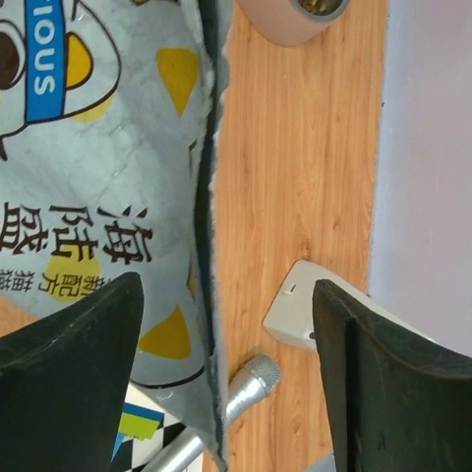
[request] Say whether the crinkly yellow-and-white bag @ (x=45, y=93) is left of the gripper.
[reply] Yes.
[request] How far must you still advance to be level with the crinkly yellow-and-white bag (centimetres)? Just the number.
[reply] 6.4
